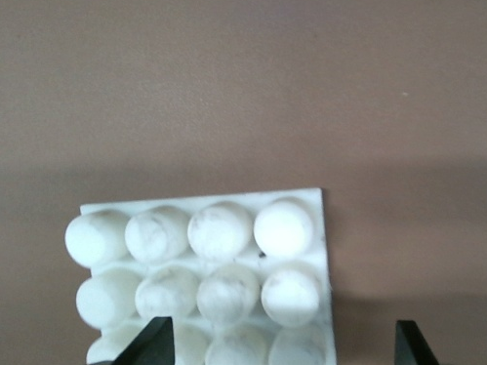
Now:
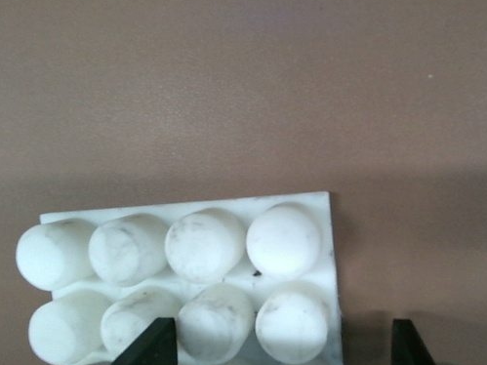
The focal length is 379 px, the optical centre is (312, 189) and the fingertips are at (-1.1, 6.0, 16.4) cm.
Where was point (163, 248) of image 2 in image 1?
[186, 234]
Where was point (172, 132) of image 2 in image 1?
[188, 135]
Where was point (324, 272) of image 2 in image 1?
[317, 254]
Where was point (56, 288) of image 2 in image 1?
[98, 266]
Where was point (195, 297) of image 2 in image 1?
[212, 274]
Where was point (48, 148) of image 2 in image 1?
[86, 149]
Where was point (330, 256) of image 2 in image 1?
[322, 241]
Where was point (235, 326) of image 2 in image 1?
[244, 297]
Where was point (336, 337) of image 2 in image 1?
[326, 306]
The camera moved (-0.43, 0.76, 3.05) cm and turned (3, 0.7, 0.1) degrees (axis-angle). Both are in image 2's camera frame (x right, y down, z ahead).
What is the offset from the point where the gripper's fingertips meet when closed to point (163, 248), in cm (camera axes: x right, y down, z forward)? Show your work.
Match in image 1: (186, 234)
Lens distortion: small
Corrected for the turn = (186, 234) rotated by (-3, -0.7, -0.1) degrees = (180, 255)
Disparity in x = 180 - 163 = 17 px
Pixels from centre = 180 - 312 = -132 px
Depth = (focal length * move right - pixels from centre * move ahead) / disparity = (379 * (-0.43) - (-132) * 3.05) / 17 = (-162.97 - (-402.6)) / 17 = 239.63 / 17 = 14.1 cm
Right of the camera = (x - centre x) * depth / focal length = (163 - 312) * 14.1 / 379 = -5.5 cm
Down from the camera = (y - centre y) * depth / focal length = (248 - 189) * 14.1 / 379 = 2.2 cm
From the fingertips = (right, down, depth) - fingertips = (-5.5, 2.2, 14.1) - (-1.1, 6.0, 16.4) = (-4.4, -3.8, -2.3) cm
Between the fingers? no
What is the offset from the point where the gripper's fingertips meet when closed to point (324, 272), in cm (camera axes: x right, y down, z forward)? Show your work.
Match in image 1: (317, 254)
Lens distortion: small
Corrected for the turn = (317, 254) rotated by (-3, -0.7, -0.1) degrees = (313, 275)
Disparity in x = 313 - 324 = -11 px
Pixels from centre = 313 - 312 = 1 px
Depth = (focal length * move right - pixels from centre * move ahead) / disparity = (379 * (-0.43) - 1 * 3.05) / (-11) = (-162.97 - 3.05) / (-11) = -166.02 / (-11) = 15.1 cm
Right of the camera = (x - centre x) * depth / focal length = (324 - 312) * 15.1 / 379 = 0.5 cm
Down from the camera = (y - centre y) * depth / focal length = (272 - 189) * 15.1 / 379 = 3.3 cm
From the fingertips = (right, down, depth) - fingertips = (0.5, 3.3, 15.1) - (-1.1, 6.0, 16.4) = (1.6, -2.7, -1.3) cm
Between the fingers? no
